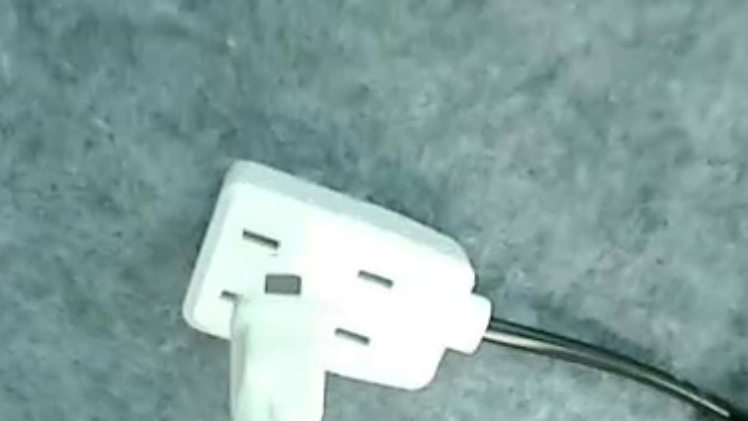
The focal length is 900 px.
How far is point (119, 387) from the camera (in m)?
0.191
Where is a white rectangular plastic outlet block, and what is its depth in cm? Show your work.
Location: (391, 281)
Endpoints: (206, 240), (482, 332)
Span in the image = sqrt((482 - 206)**2 + (332 - 240)**2) = 291 px
True span ~ 5.5 cm
Depth = focal length * true span / span in the image = 900 * 5.5 / 291 = 17.0 cm
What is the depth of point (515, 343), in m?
0.181
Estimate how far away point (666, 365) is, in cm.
18.7
